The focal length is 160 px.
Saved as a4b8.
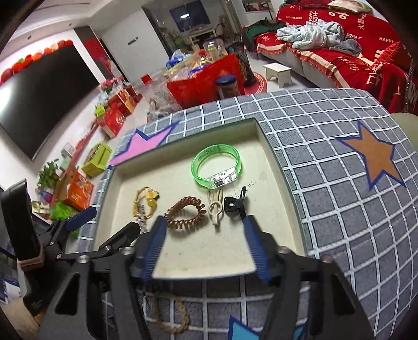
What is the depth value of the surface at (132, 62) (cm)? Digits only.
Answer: 325
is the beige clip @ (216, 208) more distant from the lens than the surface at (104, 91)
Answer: no
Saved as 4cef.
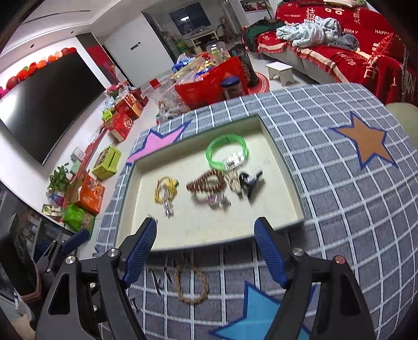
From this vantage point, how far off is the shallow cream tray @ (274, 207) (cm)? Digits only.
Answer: 20
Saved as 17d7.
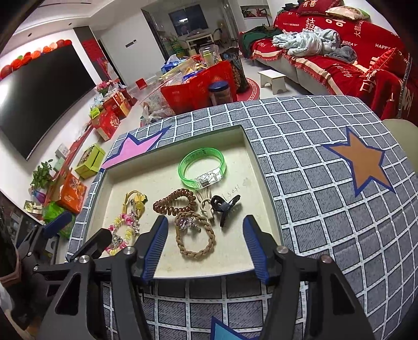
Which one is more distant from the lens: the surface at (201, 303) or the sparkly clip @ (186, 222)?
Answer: sparkly clip @ (186, 222)
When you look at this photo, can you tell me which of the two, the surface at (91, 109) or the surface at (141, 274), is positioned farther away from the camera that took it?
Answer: surface at (91, 109)
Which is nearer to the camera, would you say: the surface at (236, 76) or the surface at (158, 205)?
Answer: surface at (158, 205)
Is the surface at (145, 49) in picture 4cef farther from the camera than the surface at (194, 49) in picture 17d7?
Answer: no
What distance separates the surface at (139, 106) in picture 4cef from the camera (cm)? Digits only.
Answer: 239
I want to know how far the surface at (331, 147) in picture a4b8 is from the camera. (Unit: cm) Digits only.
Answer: 19
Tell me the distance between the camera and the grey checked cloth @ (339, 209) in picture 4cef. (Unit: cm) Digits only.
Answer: 15
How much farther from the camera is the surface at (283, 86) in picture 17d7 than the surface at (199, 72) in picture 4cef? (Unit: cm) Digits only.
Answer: 45
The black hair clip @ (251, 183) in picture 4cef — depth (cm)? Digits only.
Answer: 21
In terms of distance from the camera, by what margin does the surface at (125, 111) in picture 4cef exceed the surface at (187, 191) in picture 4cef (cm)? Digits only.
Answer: 183
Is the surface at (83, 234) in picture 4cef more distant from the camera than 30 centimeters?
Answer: no
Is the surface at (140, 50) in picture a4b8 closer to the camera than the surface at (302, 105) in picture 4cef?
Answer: no
